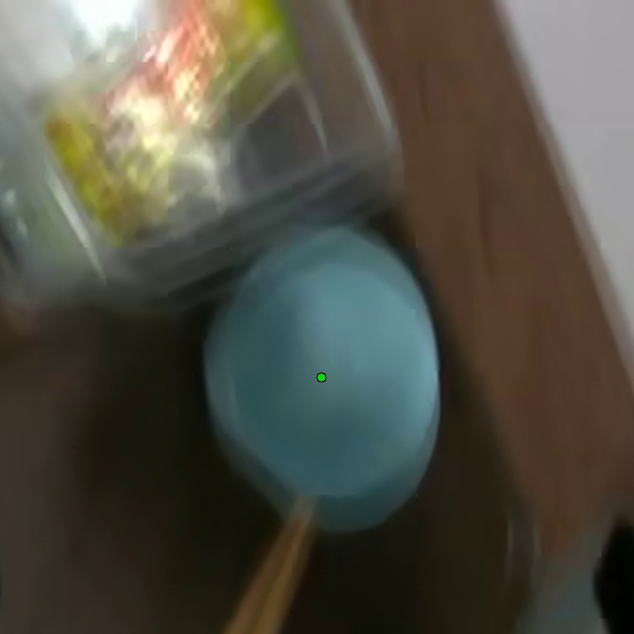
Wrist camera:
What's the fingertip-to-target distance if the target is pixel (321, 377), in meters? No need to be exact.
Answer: 0.19
